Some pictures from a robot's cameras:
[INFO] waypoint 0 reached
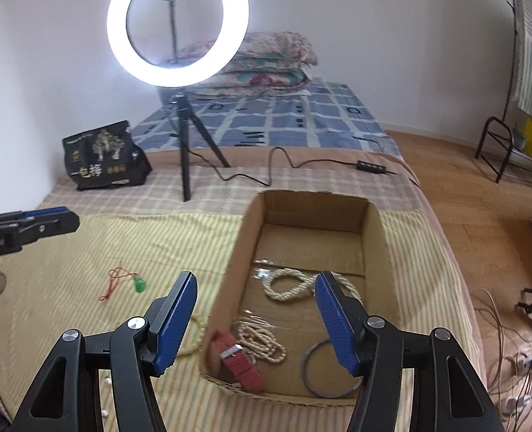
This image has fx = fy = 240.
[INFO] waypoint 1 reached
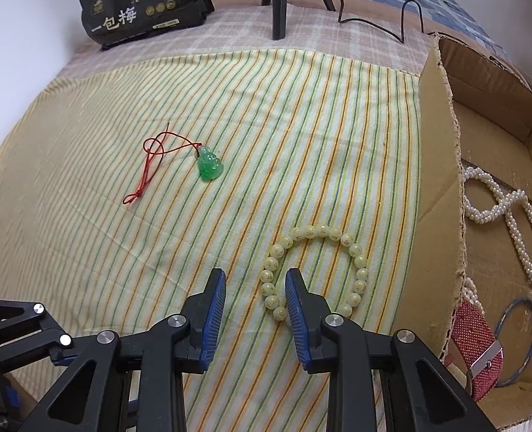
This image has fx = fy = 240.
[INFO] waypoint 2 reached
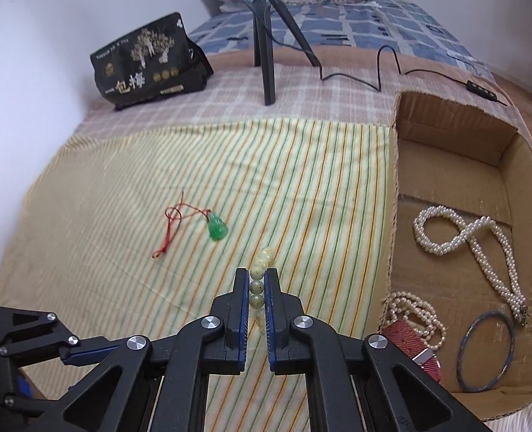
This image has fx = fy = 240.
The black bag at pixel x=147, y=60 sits 32 cm from the camera.
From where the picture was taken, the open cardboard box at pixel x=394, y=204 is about 13 cm away.
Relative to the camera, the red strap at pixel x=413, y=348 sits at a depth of 9 cm.
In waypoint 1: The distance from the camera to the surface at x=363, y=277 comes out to 12 cm.
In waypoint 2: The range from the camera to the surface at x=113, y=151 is 32 cm.
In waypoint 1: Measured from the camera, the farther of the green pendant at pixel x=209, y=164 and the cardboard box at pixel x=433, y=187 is the green pendant.
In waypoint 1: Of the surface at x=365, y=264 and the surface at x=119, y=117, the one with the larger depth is the surface at x=119, y=117.
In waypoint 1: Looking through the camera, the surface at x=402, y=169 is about 14 cm away.
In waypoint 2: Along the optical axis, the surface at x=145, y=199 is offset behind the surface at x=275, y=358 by 19 cm.
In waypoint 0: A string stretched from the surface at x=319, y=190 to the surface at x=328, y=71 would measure 127 cm.
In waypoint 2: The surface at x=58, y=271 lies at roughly 23 cm from the camera.
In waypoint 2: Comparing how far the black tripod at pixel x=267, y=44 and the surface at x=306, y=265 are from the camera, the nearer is the surface at x=306, y=265.
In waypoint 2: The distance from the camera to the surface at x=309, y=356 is 7 cm.
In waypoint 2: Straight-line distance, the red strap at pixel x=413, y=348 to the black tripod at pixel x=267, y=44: 35 cm.
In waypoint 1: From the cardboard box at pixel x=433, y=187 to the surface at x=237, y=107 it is 15 cm.
